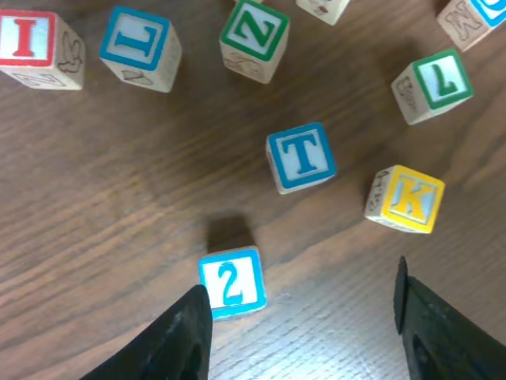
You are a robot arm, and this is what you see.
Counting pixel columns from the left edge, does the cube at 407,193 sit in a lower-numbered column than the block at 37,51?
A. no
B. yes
A. no
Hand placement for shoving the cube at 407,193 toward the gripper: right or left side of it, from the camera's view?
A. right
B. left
A. right
